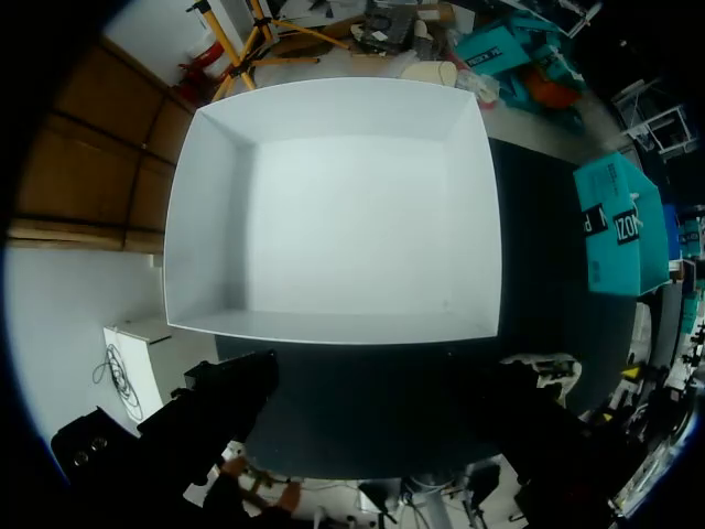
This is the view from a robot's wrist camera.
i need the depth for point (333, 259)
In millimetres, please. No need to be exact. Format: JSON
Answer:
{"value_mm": 345}
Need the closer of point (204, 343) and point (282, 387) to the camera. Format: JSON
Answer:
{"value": "point (282, 387)"}
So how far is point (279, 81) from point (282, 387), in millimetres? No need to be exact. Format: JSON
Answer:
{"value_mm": 1518}
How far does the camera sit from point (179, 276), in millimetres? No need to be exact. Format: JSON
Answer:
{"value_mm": 229}
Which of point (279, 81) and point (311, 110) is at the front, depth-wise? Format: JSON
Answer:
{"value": "point (311, 110)"}
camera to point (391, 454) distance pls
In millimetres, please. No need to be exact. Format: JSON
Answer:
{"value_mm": 346}
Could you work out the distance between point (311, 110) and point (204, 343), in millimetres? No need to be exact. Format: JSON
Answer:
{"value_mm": 949}
